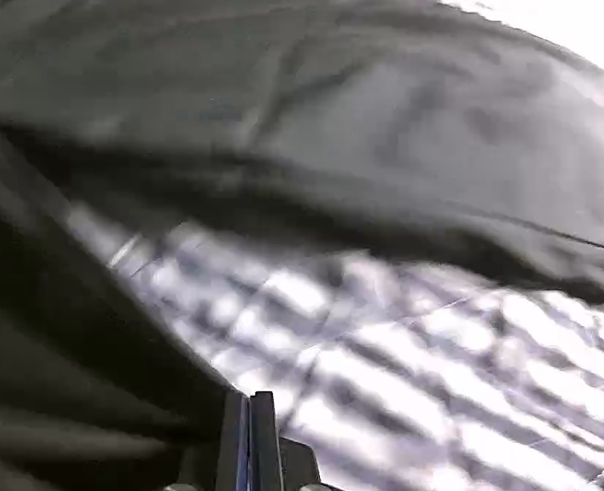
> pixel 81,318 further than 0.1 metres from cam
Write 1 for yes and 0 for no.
1
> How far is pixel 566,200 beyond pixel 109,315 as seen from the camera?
0.072 metres
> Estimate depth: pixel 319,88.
0.214 metres
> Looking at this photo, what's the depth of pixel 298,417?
0.155 metres
